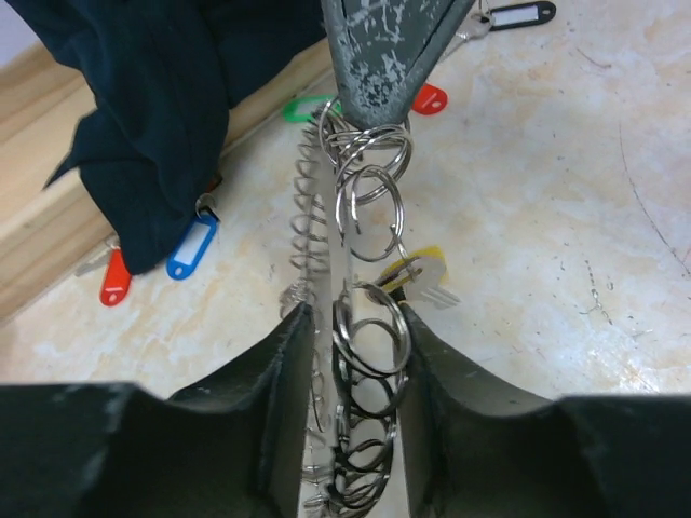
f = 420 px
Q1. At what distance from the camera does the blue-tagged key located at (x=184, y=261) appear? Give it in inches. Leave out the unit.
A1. 10.9

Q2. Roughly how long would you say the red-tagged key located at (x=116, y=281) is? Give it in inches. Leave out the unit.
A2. 1.3

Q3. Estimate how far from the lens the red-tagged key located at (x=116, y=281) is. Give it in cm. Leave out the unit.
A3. 28.6

